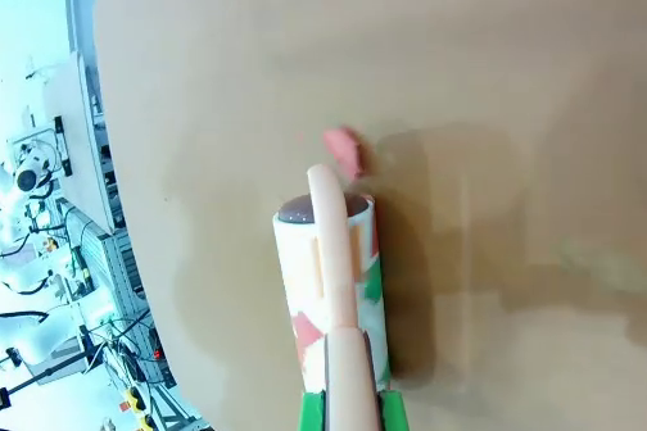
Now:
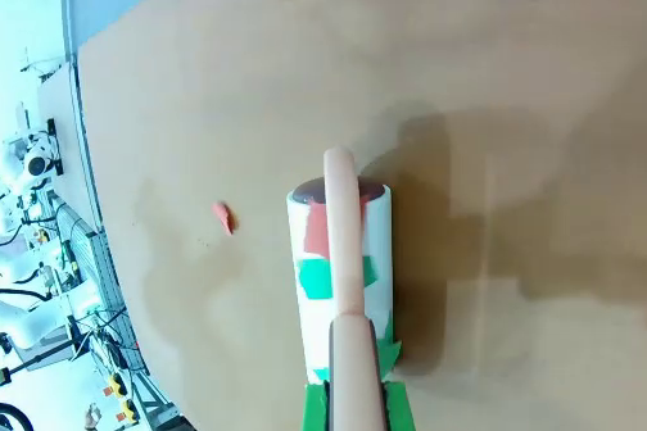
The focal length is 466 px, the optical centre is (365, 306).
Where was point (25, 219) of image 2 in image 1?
[33, 228]
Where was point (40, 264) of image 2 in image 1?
[49, 273]
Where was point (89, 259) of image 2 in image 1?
[101, 264]
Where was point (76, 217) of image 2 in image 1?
[86, 220]
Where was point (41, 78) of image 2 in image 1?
[47, 84]
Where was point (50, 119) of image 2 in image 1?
[57, 117]
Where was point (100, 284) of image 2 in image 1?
[115, 290]
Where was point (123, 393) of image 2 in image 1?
[141, 407]
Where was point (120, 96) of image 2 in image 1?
[154, 28]
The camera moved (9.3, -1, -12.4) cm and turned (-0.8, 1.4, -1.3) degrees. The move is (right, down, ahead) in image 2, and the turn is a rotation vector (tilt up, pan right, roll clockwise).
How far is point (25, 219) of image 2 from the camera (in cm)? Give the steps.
Match in image 1: (33, 228)
Lens distortion: too large to triangulate
Estimated depth ≈ 290.7 cm
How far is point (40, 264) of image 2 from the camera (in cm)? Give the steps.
Match in image 1: (49, 273)
Lens distortion: too large to triangulate
Estimated depth ≈ 208.5 cm
